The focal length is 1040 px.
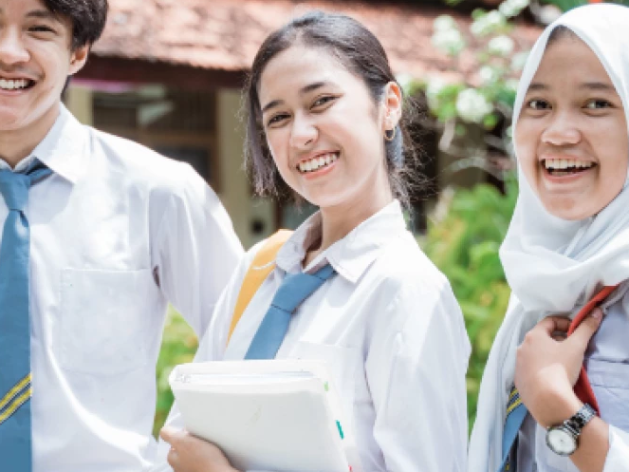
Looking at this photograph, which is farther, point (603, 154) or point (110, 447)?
point (110, 447)

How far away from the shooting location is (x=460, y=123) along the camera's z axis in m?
10.7

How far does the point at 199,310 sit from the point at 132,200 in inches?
10.4

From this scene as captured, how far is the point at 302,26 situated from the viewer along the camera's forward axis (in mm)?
1863

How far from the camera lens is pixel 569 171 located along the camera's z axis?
169cm

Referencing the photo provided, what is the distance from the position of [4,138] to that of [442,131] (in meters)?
8.96

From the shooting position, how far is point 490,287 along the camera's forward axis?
6.87 meters

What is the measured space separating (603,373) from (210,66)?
21.0ft

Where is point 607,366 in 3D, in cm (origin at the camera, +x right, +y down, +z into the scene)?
(44, 19, 157)

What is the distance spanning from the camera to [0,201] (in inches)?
82.0

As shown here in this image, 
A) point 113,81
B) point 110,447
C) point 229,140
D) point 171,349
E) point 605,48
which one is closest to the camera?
point 605,48

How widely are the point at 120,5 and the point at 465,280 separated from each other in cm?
343

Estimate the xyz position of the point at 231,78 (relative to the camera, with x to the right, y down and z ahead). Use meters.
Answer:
(-0.64, -1.21, 8.03)

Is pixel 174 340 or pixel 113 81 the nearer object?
pixel 174 340

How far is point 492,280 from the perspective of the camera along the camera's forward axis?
22.8 ft

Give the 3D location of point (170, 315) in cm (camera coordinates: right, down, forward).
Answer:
(-88, 49, 631)

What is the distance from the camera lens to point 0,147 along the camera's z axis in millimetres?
2123

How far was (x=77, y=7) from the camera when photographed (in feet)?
6.88

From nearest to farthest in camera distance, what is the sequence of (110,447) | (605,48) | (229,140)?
(605,48)
(110,447)
(229,140)

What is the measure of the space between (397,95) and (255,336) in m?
0.54

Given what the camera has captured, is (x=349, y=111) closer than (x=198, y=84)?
Yes

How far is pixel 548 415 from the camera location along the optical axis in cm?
150

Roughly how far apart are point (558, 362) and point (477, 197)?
6.67m
